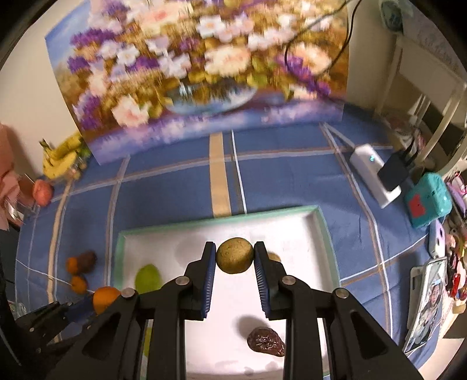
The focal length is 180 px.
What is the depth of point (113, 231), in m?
0.268
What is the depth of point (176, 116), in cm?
30.5
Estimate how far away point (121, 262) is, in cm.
22.2
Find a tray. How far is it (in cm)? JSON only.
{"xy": [292, 231], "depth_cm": 23.8}
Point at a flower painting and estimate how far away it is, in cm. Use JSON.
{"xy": [204, 67], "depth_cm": 24.0}
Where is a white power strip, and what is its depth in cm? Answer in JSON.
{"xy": [374, 172], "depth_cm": 23.7}
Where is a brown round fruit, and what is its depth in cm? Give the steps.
Position in the image: (235, 255)
Opposite edges: (234, 237), (234, 274)
Span in the image = 274 − 237 = 37 px
Physical span ≈ 2.4 cm
Depth = focal length × physical span ÷ span in the image = 180 × 2.4 ÷ 37 = 11.7 cm
